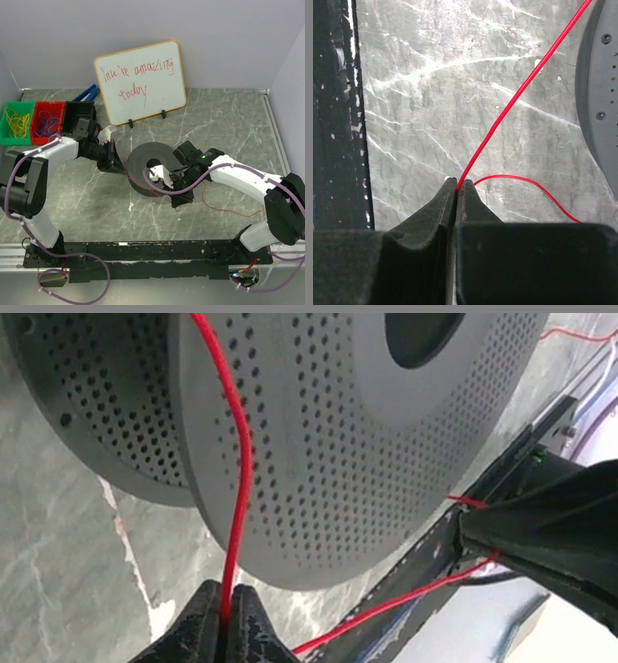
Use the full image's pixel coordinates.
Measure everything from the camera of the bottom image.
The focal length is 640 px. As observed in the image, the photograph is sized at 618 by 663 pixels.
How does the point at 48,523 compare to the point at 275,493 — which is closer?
the point at 275,493

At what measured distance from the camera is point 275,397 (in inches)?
5.60

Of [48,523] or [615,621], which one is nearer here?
[48,523]

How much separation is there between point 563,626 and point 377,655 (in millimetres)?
717

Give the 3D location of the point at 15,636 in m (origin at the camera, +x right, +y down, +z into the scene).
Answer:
(-0.096, 0.049, 0.197)

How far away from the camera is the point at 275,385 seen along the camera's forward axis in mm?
141

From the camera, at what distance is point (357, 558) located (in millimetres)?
214

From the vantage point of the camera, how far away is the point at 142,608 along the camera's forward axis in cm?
24.4

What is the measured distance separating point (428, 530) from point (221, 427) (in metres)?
0.357

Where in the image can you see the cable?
[245, 453]

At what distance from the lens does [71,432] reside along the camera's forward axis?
0.181 meters

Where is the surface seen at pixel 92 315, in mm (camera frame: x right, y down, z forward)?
(-59, -47, 172)

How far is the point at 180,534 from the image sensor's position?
0.802 ft

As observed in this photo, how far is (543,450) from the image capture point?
21.75 inches

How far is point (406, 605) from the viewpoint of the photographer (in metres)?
0.493

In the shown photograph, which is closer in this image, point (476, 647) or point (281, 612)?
point (281, 612)

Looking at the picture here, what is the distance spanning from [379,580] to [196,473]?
1.034ft

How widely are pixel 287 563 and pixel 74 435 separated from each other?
0.073 meters
